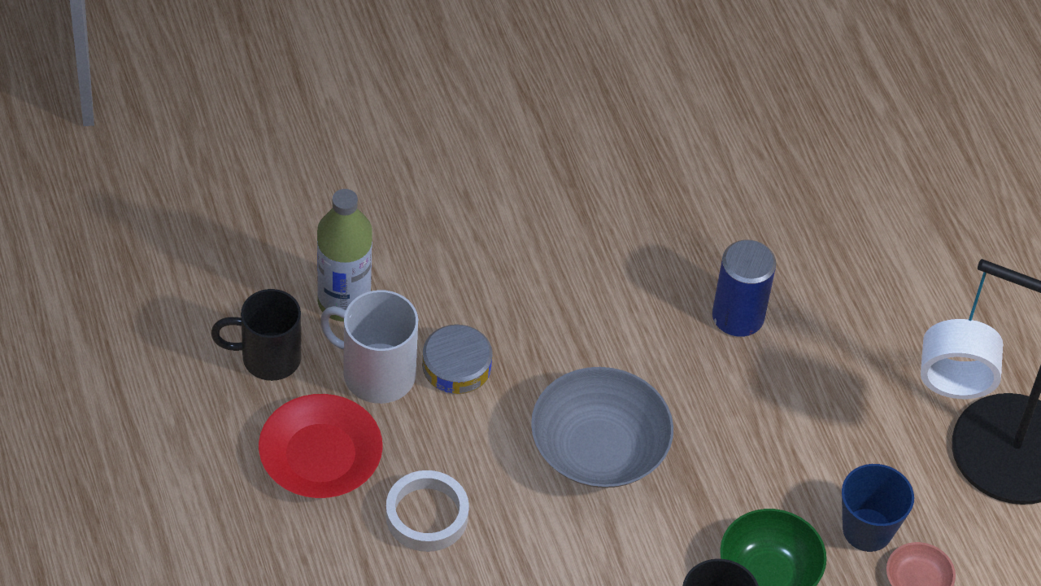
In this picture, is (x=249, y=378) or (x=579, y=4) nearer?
(x=249, y=378)

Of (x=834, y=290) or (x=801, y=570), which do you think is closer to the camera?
(x=801, y=570)

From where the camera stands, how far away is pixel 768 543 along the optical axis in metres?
3.407

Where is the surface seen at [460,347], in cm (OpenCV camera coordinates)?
(-7.3, 6.6, 351.3)

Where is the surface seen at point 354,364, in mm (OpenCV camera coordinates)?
(-199, 85, 3454)

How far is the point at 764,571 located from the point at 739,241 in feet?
1.357

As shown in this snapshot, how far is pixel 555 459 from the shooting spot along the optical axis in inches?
135.67

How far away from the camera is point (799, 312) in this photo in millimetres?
3614

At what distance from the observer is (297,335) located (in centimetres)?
346.8

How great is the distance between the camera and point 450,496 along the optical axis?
3425 mm

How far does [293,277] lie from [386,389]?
0.222 metres

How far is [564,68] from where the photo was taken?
3.827 metres

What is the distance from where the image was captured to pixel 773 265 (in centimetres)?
350.4

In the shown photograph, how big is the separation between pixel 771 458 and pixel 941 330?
0.292 m

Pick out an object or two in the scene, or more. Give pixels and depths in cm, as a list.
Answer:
- plate (320, 445): 345.6 cm

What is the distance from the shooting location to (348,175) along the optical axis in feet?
12.147

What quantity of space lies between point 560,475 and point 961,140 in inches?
29.82

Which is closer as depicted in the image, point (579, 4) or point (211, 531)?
point (211, 531)
